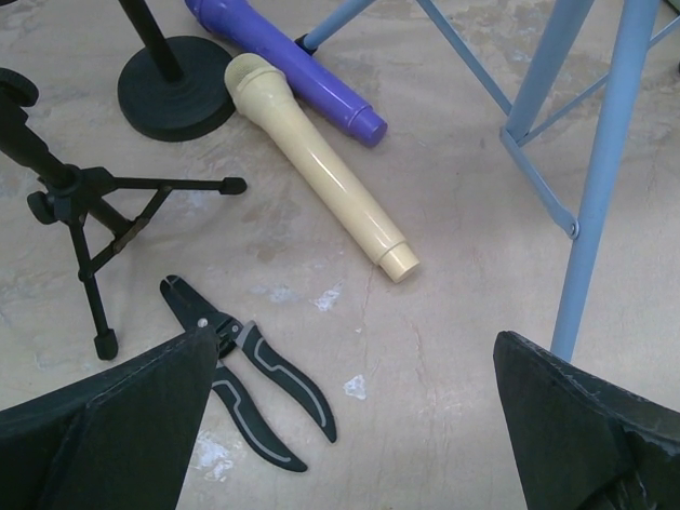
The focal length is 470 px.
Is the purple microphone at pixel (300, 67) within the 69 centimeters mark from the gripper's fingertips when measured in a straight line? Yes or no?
Yes.

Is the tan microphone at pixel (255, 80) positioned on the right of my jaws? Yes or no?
No.

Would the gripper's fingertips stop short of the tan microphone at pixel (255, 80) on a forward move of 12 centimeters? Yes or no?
Yes.

